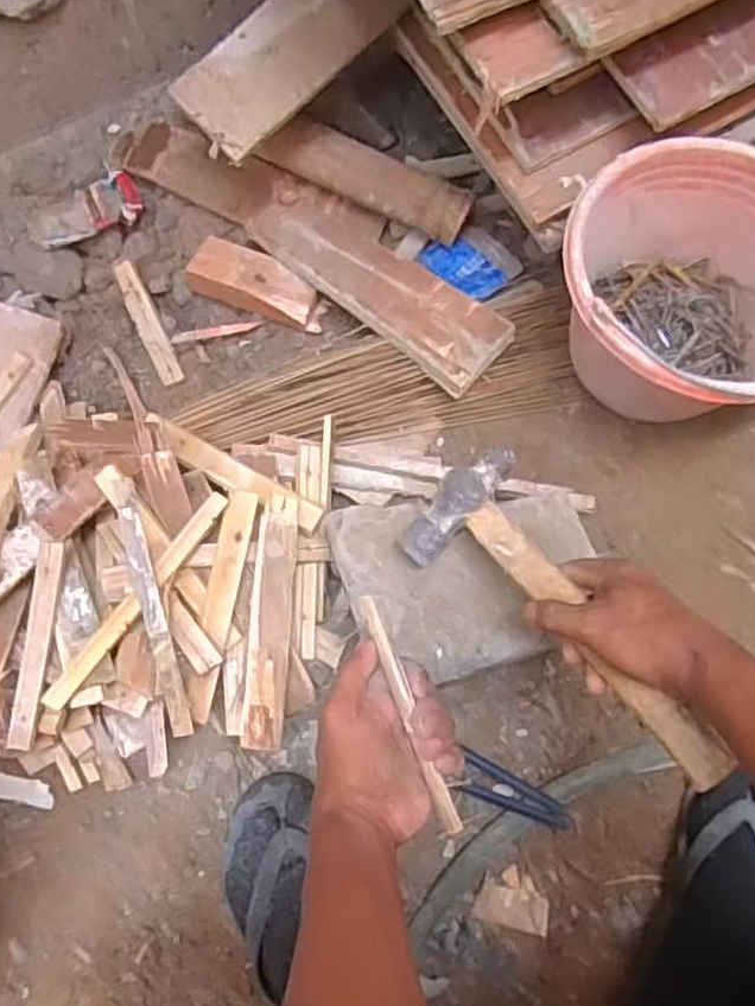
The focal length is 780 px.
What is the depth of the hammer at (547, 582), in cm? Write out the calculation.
Edges: (462, 466), (701, 792)
Physical size parallel to the image plane ≈ 29.1 cm
Apparent size = √((701 - 462)² + (792 - 466)²) = 404 px
Distance from the camera = focal length · physical size / apparent size = 780 · 29.1 / 404 = 56.2 cm
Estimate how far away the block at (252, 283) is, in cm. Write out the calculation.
Edges: (189, 260), (317, 305)
Physical size parallel to the image plane ≈ 14.7 cm
Apparent size = √((317 - 189)² + (305 - 260)²) = 136 px
Distance from the camera = focal length · physical size / apparent size = 780 · 14.7 / 136 = 84.3 cm
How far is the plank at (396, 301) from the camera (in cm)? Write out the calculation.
Edges: (272, 198), (488, 367)
Physical size parallel to the image plane ≈ 28.8 cm
Apparent size = √((488 - 272)² + (367 - 198)²) = 274 px
Distance from the camera = focal length · physical size / apparent size = 780 · 28.8 / 274 = 82.0 cm
